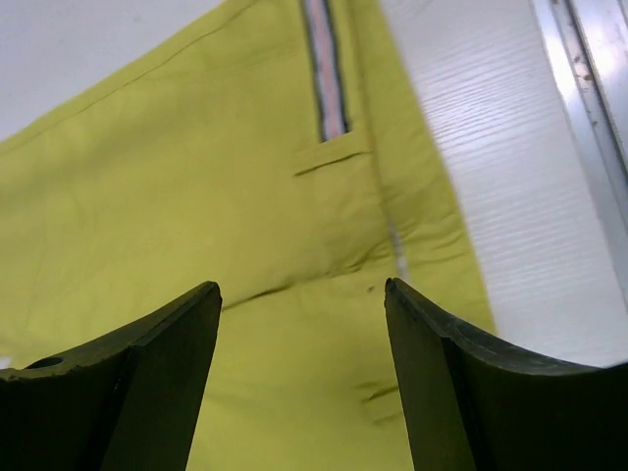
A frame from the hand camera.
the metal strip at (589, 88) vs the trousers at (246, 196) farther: trousers
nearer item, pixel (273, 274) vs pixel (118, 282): pixel (273, 274)
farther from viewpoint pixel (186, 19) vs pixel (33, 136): pixel (33, 136)
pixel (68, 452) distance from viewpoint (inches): 2.4
